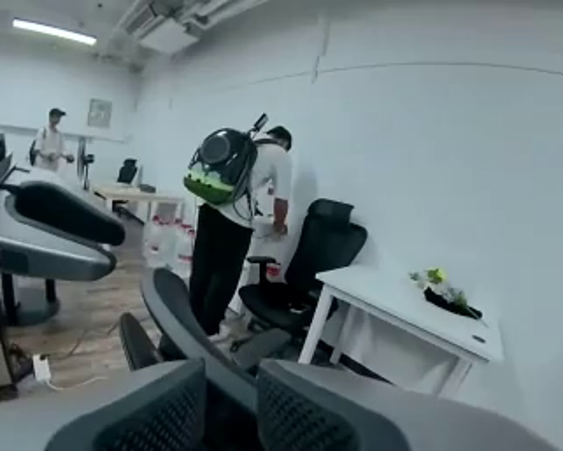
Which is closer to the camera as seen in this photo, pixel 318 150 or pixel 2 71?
pixel 318 150

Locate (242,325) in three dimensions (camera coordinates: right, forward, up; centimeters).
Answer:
(-34.9, 244.0, -96.1)

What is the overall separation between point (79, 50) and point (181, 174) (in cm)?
396.3

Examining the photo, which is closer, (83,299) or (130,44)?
(83,299)

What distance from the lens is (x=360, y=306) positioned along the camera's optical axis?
1437 millimetres

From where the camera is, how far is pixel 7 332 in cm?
117.3

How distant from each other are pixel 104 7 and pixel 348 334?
5.88 metres

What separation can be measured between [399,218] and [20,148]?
255.94 inches

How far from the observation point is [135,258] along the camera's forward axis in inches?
126.74

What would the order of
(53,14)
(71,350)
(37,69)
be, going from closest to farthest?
(71,350), (53,14), (37,69)

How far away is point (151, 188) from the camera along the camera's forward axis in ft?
12.42

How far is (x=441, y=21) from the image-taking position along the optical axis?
1.73m

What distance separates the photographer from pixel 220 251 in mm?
1810

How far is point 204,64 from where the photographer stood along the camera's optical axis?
11.745 ft

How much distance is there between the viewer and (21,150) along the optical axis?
3.74m

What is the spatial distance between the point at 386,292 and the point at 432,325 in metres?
0.36

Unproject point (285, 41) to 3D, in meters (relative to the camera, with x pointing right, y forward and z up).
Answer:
(0.109, 2.661, 2.039)

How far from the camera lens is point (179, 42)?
11.145 ft

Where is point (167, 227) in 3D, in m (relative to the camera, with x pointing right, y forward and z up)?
(-1.497, 3.296, -0.021)

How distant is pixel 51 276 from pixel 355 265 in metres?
1.99

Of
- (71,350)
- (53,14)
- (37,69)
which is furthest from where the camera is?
(37,69)

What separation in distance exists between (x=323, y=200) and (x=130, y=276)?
2238 millimetres
